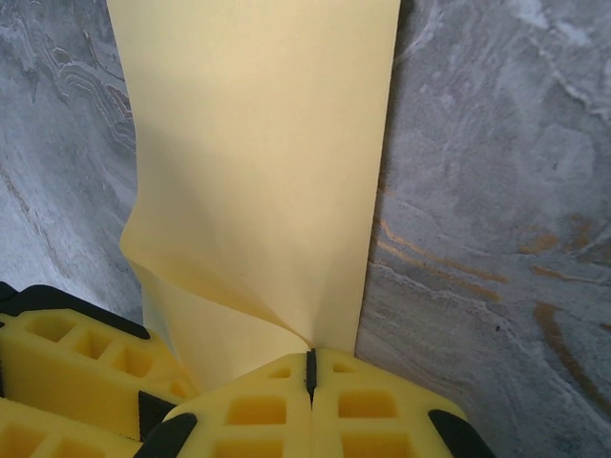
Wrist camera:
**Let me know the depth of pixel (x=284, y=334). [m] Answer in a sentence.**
Pixel (x=284, y=334) is at a depth of 0.100 m.

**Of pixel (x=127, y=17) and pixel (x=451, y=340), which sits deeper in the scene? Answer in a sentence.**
Checking pixel (x=127, y=17) against pixel (x=451, y=340), the farther from the camera turns out to be pixel (x=127, y=17).

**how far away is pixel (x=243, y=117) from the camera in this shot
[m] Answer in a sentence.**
Pixel (x=243, y=117) lies at roughly 0.093 m from the camera.

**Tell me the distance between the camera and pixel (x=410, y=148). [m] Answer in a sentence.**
By my estimate, pixel (x=410, y=148) is 0.072 m from the camera.

